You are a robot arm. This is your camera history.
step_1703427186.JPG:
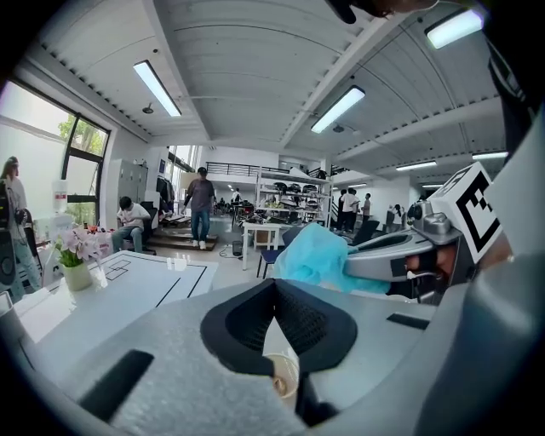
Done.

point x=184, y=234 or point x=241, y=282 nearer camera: point x=241, y=282
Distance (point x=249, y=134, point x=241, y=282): 333 cm
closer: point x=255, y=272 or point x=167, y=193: point x=255, y=272
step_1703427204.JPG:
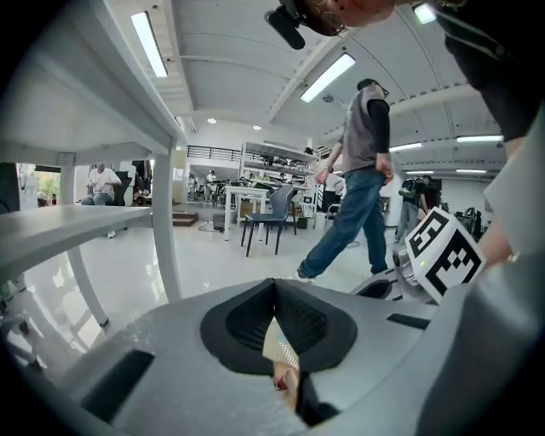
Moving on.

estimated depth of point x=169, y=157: 27 cm
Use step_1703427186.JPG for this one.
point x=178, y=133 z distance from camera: 264 cm
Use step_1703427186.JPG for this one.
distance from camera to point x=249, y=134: 300 cm
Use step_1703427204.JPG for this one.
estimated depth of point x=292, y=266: 123 cm
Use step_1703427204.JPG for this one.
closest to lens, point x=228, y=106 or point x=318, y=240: point x=318, y=240
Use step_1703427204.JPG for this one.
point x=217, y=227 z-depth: 233 cm
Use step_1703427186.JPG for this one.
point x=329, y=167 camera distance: 370 cm
